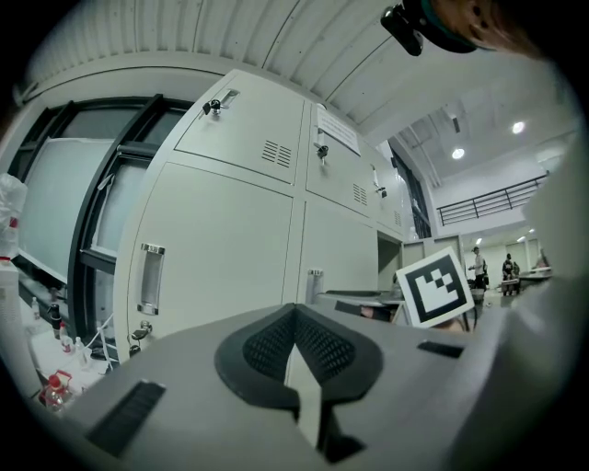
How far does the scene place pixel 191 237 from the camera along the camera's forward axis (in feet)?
0.630

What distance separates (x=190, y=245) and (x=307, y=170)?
302 millimetres

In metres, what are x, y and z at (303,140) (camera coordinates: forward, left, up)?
(0.348, -0.026, 0.271)

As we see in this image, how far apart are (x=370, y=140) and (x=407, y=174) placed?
4.123m

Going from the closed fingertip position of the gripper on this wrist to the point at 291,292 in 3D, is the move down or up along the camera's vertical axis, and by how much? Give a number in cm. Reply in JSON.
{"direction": "down", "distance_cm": 5.3}

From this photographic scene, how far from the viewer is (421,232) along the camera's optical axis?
3.053m

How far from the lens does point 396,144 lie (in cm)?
315.6

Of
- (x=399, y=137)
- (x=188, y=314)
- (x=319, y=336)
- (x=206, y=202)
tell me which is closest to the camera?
(x=319, y=336)

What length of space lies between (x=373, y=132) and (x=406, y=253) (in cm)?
141.4

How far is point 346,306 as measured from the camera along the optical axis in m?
0.163

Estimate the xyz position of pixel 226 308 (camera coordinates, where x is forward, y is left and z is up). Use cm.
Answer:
(19.7, 10.8, -11.7)

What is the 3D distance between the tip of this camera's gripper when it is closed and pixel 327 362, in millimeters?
51

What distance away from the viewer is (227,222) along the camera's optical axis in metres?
0.223

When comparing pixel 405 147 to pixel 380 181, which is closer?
pixel 380 181

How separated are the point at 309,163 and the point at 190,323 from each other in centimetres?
42.2

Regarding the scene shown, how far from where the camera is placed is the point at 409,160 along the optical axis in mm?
3513

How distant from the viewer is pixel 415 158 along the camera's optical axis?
11.611 ft

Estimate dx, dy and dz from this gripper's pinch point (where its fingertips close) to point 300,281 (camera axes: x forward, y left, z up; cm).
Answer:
(15.7, -0.5, -3.5)

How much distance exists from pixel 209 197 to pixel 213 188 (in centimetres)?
2.0

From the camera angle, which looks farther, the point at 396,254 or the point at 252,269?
the point at 396,254

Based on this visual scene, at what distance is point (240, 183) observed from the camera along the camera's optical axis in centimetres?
24.5

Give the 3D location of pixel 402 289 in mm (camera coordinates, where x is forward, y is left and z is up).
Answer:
(112, -107, -52)

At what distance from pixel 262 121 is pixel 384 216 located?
1.694 feet

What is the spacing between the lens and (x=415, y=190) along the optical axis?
3.732 metres

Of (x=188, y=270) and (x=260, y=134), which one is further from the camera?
(x=260, y=134)

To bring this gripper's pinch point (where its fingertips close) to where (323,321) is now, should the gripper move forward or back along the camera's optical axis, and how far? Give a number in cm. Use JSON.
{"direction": "back", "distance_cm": 3.1}

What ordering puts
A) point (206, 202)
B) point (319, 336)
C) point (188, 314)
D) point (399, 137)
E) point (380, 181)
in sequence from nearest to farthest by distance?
point (319, 336) → point (188, 314) → point (206, 202) → point (380, 181) → point (399, 137)
